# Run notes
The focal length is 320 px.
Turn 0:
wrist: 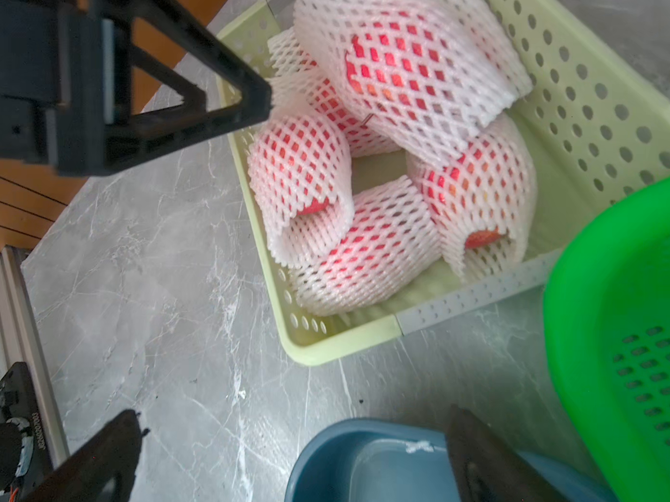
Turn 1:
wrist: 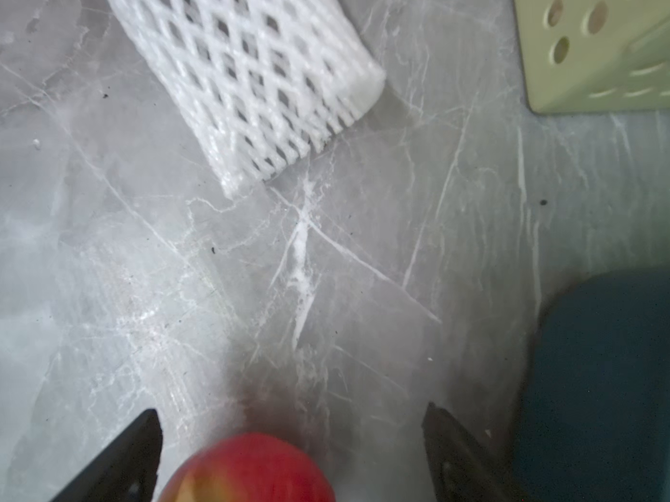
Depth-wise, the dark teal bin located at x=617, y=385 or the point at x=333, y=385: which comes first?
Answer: the dark teal bin located at x=617, y=385
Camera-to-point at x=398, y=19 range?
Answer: 16 centimeters
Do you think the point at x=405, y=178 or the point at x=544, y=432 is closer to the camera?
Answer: the point at x=544, y=432
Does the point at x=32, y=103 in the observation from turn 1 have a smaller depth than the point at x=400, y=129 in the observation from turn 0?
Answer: yes
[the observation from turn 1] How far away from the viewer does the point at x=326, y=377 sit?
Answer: 14 centimeters
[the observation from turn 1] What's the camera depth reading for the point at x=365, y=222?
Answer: 15 centimeters
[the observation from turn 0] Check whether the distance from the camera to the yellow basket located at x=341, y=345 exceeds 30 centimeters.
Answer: no
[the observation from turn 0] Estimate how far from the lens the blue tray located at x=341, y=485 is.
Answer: 23 centimeters
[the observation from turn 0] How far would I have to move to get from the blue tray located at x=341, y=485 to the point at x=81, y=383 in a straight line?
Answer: 31 centimeters
